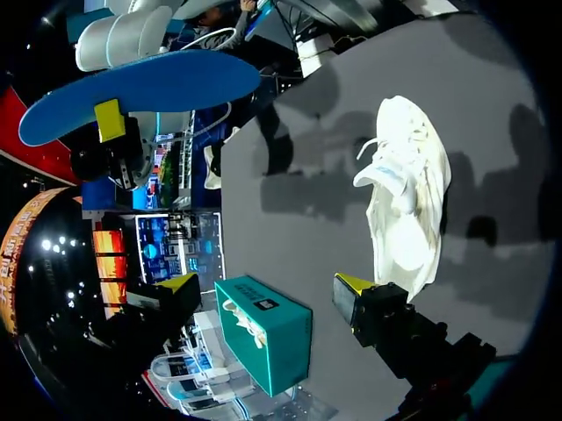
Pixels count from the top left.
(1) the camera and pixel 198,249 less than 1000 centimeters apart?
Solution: Yes
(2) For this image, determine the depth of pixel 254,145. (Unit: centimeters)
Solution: About 63.0 centimeters.
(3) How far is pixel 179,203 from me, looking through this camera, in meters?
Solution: Somewhere near 2.161 meters.
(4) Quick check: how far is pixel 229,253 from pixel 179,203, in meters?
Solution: About 1.662 meters.
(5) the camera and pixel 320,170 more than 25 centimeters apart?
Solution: Yes
